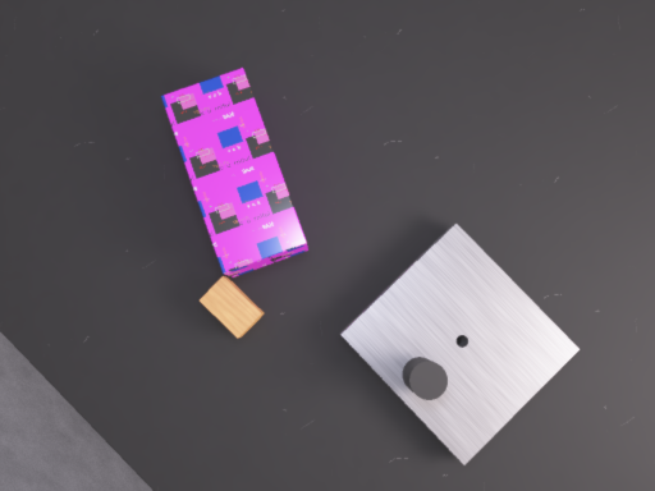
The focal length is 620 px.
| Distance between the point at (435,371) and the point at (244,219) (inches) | 10 in |
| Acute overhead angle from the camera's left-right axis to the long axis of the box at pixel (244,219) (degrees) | 70 deg |
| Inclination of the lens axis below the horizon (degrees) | 84 deg |
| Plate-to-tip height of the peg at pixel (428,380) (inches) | 2 in |
